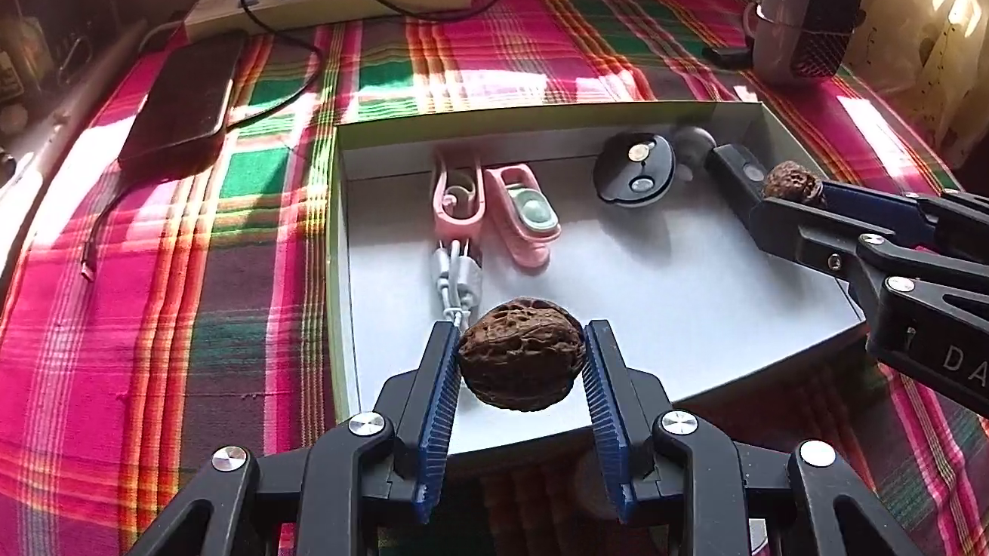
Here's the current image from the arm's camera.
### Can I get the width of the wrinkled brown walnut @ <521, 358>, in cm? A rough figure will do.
About 3 cm, judging by the image.

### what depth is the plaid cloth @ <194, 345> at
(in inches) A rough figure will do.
I'd estimate 6 in.

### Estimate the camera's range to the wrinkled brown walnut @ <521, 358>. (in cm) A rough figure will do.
That's 10 cm.

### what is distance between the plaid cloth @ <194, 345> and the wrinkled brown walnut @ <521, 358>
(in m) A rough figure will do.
Approximately 0.14 m.

